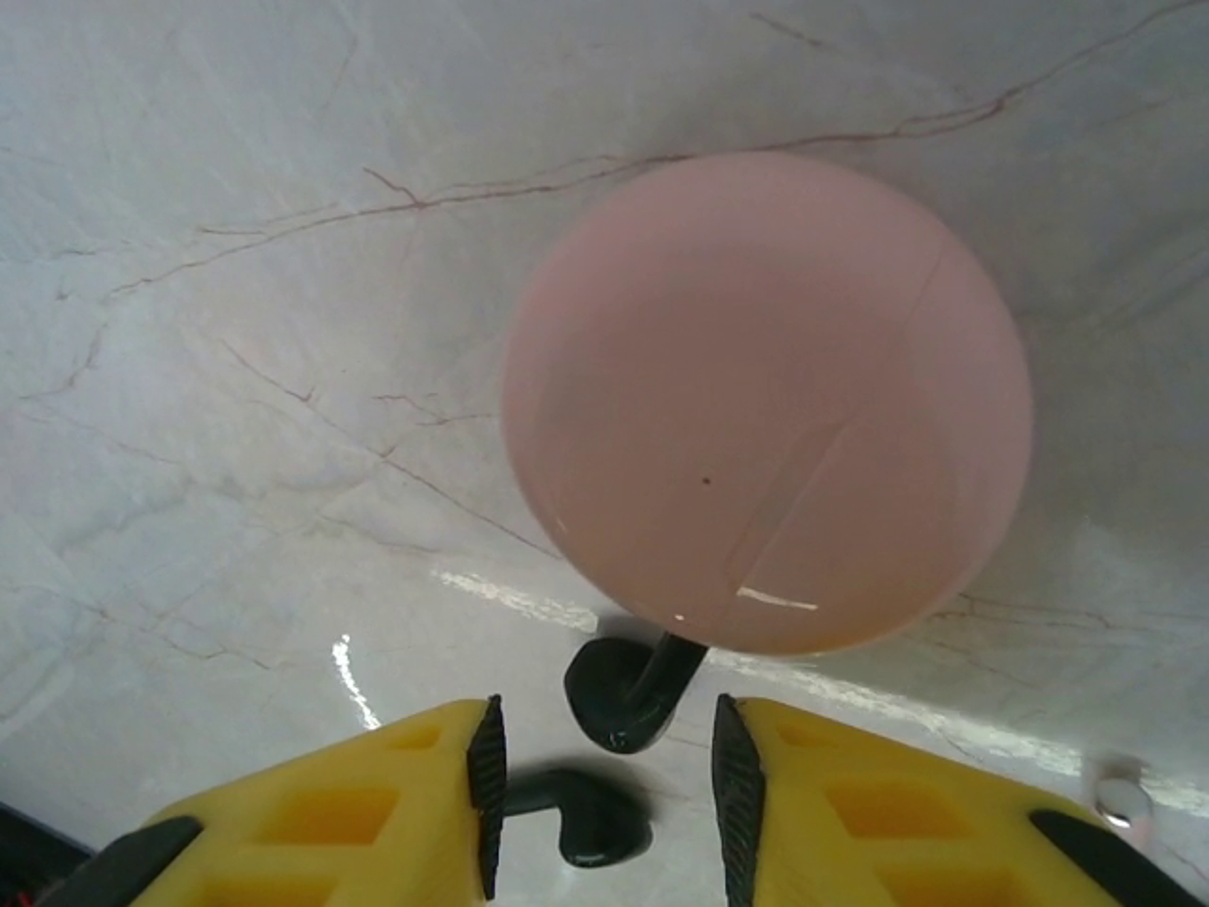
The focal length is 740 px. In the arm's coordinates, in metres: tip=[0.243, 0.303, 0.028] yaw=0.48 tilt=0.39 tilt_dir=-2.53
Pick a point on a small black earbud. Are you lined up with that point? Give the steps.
Small black earbud: at (607, 822)
Where the gripper would land: (627, 695)
Offset right in the picture: about -0.006 m
Offset up in the picture: about -0.039 m
Picture right, in the arm's axes = (cos(yaw), sin(yaw)) = (cos(0.48), sin(0.48)) = (0.887, 0.462)
Picture up, in the arm's axes = (-sin(yaw), cos(yaw)) = (-0.462, 0.887)
Move = offset right * picture right + offset up * picture up = -0.006 * (0.887, 0.462) + (-0.039) * (-0.462, 0.887) = (0.013, -0.037) m
Target = tip + move = (0.243, 0.303) + (0.013, -0.037) = (0.256, 0.266) m
Length of the move = sqrt(0.013^2 + (-0.037)^2) = 0.039 m
Lined up (within 0.02 m)? 0.039 >= 0.02, so no
